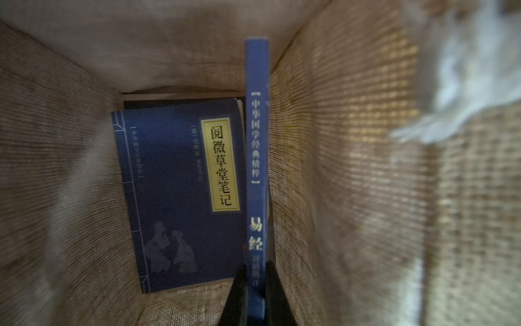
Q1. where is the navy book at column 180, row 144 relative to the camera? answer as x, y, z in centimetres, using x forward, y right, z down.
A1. (18.1, -7.5, -2.1)

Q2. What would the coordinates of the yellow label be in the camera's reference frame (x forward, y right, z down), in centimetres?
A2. (18.4, -3.8, -2.3)

